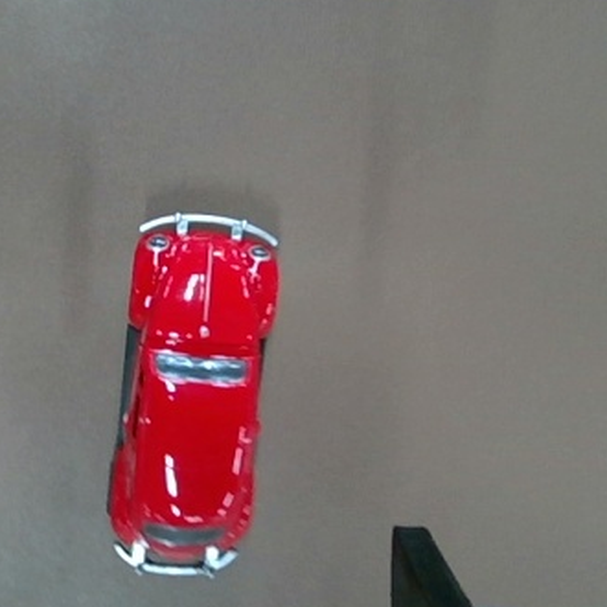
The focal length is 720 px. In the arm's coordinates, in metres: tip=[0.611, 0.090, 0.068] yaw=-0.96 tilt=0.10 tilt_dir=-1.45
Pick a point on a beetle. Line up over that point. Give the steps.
Beetle: at (190, 396)
Where the gripper would land: (180, 467)
Error right in the picture ~ 0.004 m
Error up in the picture ~ 0.022 m
Picture right, in the arm's axes = (cos(yaw), sin(yaw)) = (cos(-0.96), sin(-0.96)) = (0.574, -0.819)
Picture up, in the arm's axes = (-sin(yaw), cos(yaw)) = (0.819, 0.574)
Move = error right * picture right + error up * picture up = 0.004 * (0.574, -0.819) + 0.022 * (0.819, 0.574) = (0.020, 0.009) m
Goal = tip + move = (0.611, 0.090) + (0.020, 0.009) = (0.631, 0.099) m
Distance to move = sqrt(0.020**2 + 0.009**2) = 0.022 m
Lined up already (within 0.02 m)? 0.022 >= 0.02, so no
